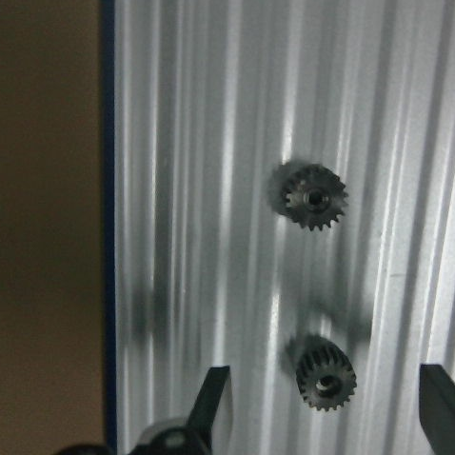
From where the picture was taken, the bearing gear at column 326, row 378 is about 17 cm away.
